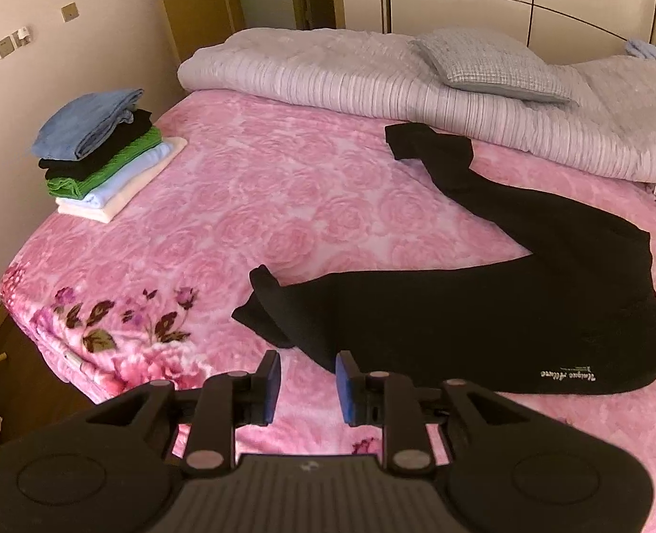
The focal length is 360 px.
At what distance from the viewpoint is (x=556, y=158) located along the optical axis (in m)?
0.725

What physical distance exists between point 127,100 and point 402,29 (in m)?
1.826

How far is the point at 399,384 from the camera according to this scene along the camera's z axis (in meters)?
0.097

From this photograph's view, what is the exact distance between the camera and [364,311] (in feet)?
1.716

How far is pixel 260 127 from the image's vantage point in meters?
0.888

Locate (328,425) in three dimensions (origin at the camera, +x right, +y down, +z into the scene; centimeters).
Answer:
(0.2, 20.0, 41.6)

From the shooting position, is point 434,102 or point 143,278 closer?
point 143,278

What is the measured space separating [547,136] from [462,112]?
221 millimetres

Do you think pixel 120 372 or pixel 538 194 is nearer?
pixel 120 372

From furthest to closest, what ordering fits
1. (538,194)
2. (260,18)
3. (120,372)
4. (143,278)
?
(260,18)
(538,194)
(143,278)
(120,372)

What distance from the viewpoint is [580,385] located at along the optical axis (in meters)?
0.412

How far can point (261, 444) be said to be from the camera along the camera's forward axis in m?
0.403

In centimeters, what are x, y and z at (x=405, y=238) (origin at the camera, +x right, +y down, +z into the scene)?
(13.7, -4.9, 62.1)

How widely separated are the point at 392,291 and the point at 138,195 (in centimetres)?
61.3

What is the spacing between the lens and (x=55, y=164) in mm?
597

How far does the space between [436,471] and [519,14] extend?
2.230 metres

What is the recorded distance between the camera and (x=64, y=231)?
0.670m

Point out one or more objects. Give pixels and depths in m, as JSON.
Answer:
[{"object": "cushion", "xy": [492, 68], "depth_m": 0.732}, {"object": "pink rose-patterned bed cover", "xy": [268, 198], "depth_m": 0.707}, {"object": "rolled grey quilt", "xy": [363, 89], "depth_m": 0.816}]
